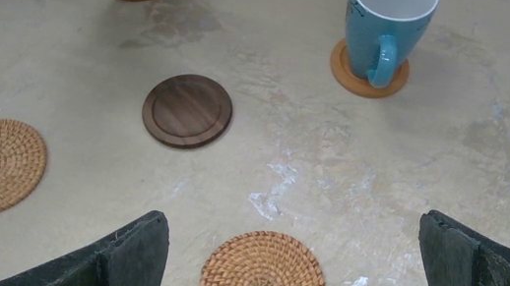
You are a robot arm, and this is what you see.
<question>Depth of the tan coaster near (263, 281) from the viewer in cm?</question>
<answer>about 36.3 centimeters</answer>
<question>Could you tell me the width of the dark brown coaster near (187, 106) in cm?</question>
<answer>about 9.0 centimeters</answer>
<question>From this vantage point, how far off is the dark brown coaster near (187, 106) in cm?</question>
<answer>about 43.6 centimeters</answer>
